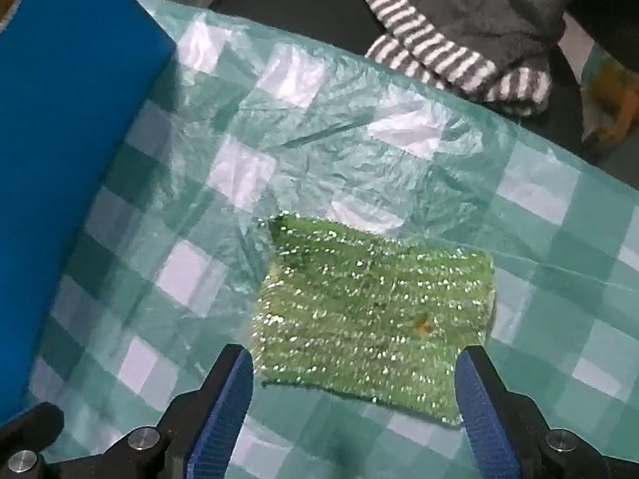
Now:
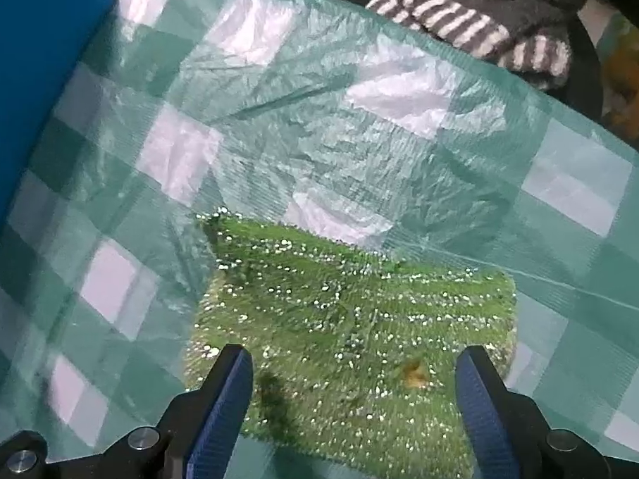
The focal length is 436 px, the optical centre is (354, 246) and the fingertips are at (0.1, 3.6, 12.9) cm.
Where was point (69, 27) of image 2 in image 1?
[134, 69]
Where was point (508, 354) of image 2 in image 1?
[489, 308]
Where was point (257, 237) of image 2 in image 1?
[311, 230]
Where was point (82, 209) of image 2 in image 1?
[158, 217]
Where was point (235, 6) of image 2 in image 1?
[279, 60]
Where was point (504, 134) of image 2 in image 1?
[481, 155]
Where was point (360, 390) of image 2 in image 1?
[385, 337]
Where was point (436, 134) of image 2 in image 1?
[433, 156]
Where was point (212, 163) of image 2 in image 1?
[268, 180]
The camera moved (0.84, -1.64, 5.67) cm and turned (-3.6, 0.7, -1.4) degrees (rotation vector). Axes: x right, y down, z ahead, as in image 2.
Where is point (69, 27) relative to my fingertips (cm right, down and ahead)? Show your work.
Match in image 1: (134, 69)
Lens distortion: too large to triangulate
Depth by eye ≈ 15.4 cm
Right of the camera ≈ -13.5 cm
Down from the camera ≈ -10.3 cm
From the fingertips = (right, down, depth) - fingertips = (-13.5, -10.3, 15.4) - (0.1, 3.6, 12.9) = (-13.6, -13.9, 2.5) cm
Is that point where the fingertips would close? no
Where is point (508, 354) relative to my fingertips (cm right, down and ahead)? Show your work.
Match in image 1: (489, 308)
Lens distortion: small
Without the rotation = (489, 308) rotated by (3.6, -0.7, 1.4) degrees = (481, 283)
Shift in y = 283 - 354 = -71 px
Pixels from centre = 283 - 246 = 37 px
Depth = (focal length × move down - pixels from centre × move ahead) / shift = (436 × (-1.64) - 37 × 5.67) / (-71) = (-715.04 - 209.79) / (-71) = -924.83 / (-71) = 13.0 cm
Right of the camera ≈ 4.9 cm
Down from the camera ≈ 3.5 cm
From the fingertips = (right, down, depth) - fingertips = (4.9, 3.5, 13.0) - (0.1, 3.6, 12.9) = (4.8, -0.1, 0.1) cm
Is that point where the fingertips would close? maybe
